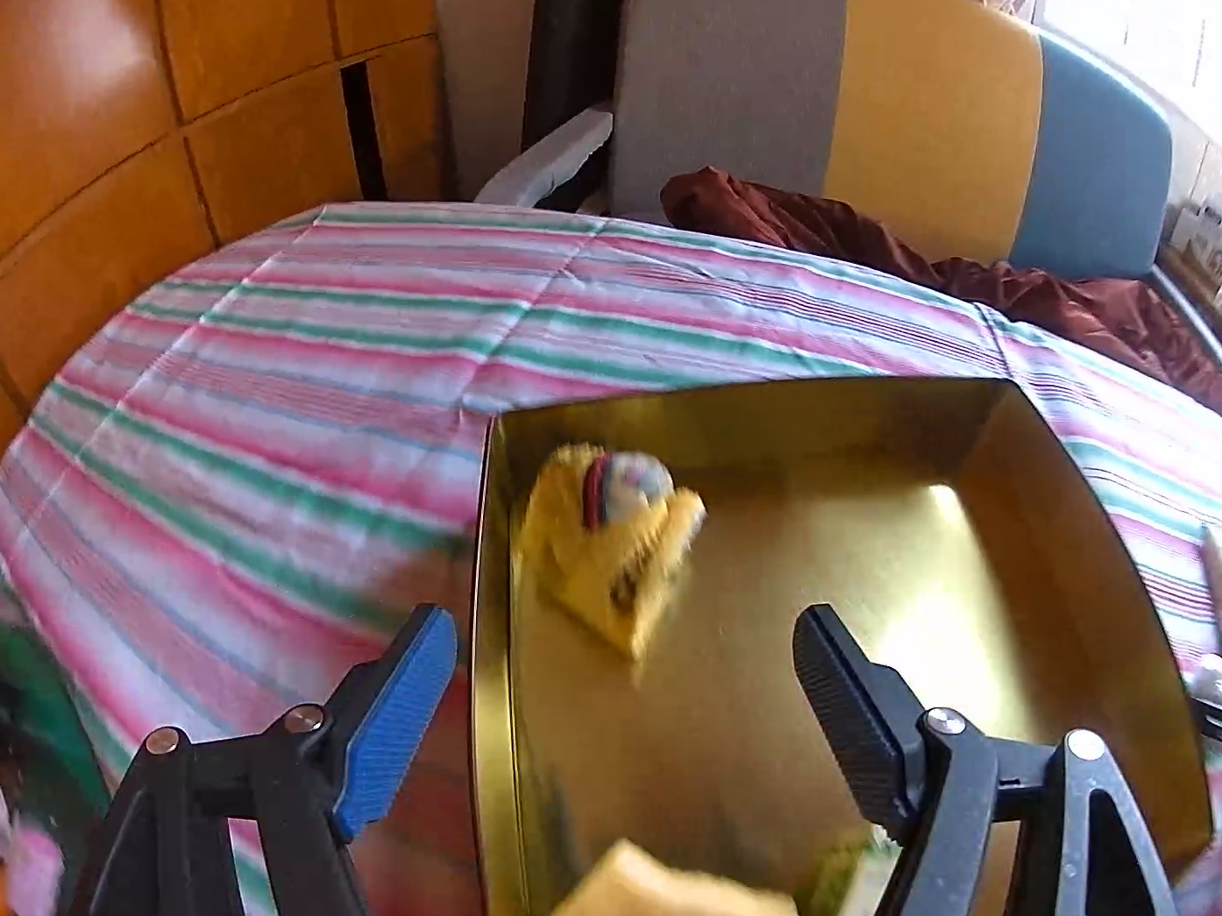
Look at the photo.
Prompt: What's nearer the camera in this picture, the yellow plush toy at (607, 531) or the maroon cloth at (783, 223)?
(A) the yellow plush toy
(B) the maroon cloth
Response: (A) the yellow plush toy

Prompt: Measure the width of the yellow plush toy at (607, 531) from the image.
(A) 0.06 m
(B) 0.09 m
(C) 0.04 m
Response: (A) 0.06 m

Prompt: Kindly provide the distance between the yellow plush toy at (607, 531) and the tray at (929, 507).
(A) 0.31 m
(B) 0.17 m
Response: (B) 0.17 m

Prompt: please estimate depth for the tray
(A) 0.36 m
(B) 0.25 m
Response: (B) 0.25 m

